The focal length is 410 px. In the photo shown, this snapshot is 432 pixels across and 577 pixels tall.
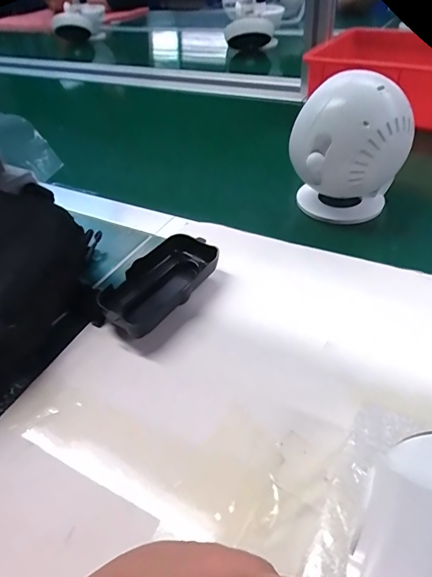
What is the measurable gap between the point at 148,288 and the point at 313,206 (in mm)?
207

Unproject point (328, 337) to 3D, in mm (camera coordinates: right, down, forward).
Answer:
(84, 37, 305)

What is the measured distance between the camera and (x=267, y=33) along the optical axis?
3.042ft

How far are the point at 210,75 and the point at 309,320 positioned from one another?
91.5 cm

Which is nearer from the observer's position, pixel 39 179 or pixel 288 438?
pixel 288 438

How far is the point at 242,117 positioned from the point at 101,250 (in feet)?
3.013

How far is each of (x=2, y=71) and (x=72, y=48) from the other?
0.342m

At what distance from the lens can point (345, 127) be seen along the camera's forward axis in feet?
1.164

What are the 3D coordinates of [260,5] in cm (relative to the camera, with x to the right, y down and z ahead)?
(10.3, -66.1, 95.4)

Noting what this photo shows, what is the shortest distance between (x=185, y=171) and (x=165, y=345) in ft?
3.791

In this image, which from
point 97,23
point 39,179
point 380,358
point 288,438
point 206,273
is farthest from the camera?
point 97,23

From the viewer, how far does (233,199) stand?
60.24 inches

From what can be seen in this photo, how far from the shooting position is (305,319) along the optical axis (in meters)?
0.322

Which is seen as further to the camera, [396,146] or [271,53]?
[271,53]

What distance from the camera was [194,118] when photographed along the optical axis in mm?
1165

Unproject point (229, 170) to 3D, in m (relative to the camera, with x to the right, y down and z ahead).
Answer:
(0.046, -0.406, 1.414)

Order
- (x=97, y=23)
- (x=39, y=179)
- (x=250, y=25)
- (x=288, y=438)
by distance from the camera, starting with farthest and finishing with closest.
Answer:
(x=97, y=23) > (x=250, y=25) > (x=39, y=179) > (x=288, y=438)

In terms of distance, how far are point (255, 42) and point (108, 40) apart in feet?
1.735

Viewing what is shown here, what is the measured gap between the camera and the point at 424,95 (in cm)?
53.1

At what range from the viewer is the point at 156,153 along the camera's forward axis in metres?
1.312

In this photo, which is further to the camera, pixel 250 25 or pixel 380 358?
pixel 250 25

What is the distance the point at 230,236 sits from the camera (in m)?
0.415

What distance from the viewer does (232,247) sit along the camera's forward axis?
40.3 cm
